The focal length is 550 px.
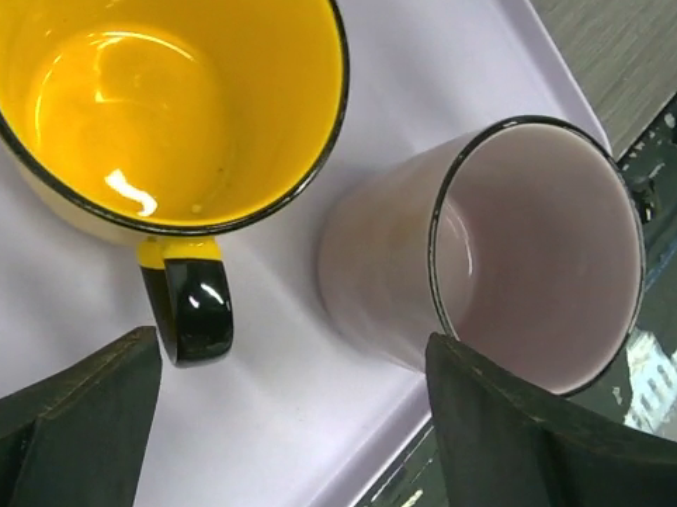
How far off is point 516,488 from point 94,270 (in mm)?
160

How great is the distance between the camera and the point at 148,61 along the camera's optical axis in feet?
0.632

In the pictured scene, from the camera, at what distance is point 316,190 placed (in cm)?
23.6

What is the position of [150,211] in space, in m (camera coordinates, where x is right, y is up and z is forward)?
(-0.067, 0.015, 0.194)

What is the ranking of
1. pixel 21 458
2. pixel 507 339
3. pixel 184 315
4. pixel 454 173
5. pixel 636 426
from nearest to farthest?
pixel 21 458 → pixel 184 315 → pixel 454 173 → pixel 507 339 → pixel 636 426

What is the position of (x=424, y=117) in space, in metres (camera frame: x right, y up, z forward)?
(0.040, 0.063, 0.263)

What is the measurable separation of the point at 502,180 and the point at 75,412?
0.585 feet

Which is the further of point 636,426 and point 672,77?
point 672,77

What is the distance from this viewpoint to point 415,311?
165mm

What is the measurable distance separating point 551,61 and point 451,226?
10.8cm

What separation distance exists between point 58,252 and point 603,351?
0.621ft

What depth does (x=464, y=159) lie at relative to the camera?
16.1 cm

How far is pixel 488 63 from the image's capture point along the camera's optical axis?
0.282 meters

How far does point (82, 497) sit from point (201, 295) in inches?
2.22

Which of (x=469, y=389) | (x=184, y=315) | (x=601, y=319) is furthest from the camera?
(x=601, y=319)

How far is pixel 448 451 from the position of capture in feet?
0.411

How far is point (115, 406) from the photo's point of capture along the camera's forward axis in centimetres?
10.8

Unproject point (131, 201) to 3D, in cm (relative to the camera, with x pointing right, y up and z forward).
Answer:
(-7.4, 1.9, 19.2)

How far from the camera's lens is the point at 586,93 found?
12.47 inches

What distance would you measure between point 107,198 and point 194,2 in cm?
7.2

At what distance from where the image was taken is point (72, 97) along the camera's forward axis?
185 mm

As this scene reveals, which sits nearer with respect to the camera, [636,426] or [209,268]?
[209,268]

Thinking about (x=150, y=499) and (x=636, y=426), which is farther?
(x=636, y=426)
